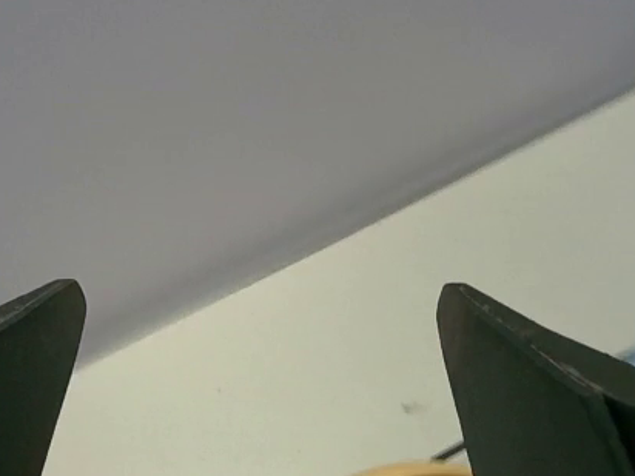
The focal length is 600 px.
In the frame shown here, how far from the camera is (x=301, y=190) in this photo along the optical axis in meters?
0.76

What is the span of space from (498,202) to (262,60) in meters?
0.36

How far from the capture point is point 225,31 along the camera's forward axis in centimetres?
60.0

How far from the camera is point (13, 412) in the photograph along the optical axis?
0.357 feet

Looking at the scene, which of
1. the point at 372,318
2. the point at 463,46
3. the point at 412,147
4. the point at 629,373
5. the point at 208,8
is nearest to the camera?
the point at 629,373

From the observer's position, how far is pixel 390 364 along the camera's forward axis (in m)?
0.62

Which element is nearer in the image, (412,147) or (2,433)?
(2,433)

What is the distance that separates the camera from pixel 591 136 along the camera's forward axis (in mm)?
871

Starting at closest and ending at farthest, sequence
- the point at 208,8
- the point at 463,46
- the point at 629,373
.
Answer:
the point at 629,373 → the point at 208,8 → the point at 463,46

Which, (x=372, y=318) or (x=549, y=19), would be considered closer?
(x=372, y=318)

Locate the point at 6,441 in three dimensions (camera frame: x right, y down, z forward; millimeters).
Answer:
(-57, 37, 107)

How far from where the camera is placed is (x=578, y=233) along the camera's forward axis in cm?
72.6

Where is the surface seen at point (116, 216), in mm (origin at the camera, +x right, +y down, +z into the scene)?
(-229, -25, 673)

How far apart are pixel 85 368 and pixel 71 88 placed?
1.044 ft

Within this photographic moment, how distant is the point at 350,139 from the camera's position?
2.439ft

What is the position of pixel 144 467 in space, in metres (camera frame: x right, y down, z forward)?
(-0.167, 0.221, 0.573)

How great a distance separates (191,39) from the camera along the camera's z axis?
1.937 ft

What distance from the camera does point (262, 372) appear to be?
2.097ft

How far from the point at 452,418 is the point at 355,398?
0.09 m

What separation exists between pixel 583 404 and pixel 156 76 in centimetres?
58.3

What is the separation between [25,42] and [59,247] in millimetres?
236

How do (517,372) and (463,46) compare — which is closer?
(517,372)

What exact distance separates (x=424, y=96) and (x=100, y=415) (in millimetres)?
528
